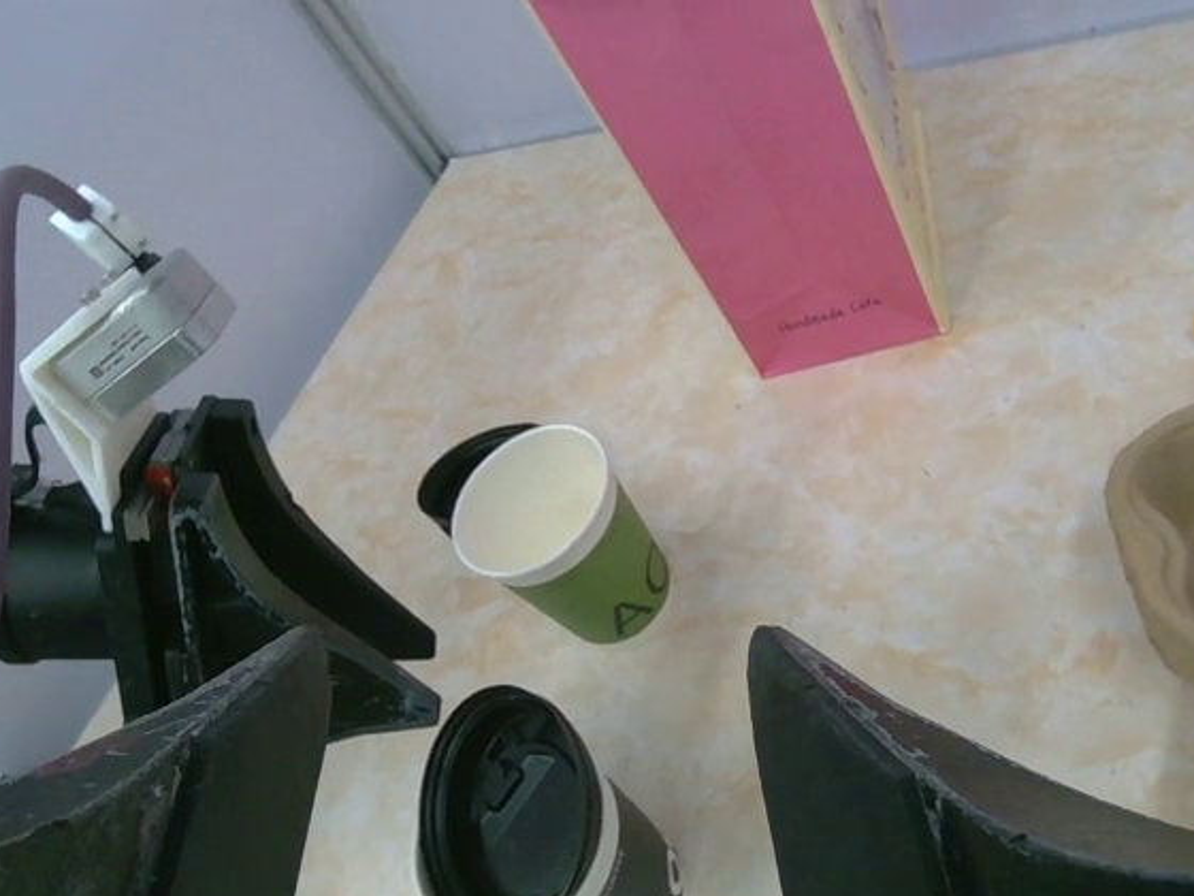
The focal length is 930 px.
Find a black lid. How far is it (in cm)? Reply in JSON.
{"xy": [508, 794], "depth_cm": 35.9}
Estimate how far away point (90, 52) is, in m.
0.74
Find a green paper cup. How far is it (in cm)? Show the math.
Location: (546, 528)
Endpoints: (499, 446), (611, 643)
Span in the image = √((611 − 499)² + (643 − 446)²) = 227 px
Physical span ≈ 12.0 cm
Distance from the camera = focal length × physical span ÷ span in the image = 930 × 12.0 ÷ 227 = 49.2 cm
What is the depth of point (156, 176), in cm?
78.9
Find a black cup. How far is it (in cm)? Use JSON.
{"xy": [546, 858], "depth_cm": 34.3}
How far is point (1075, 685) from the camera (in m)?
0.39
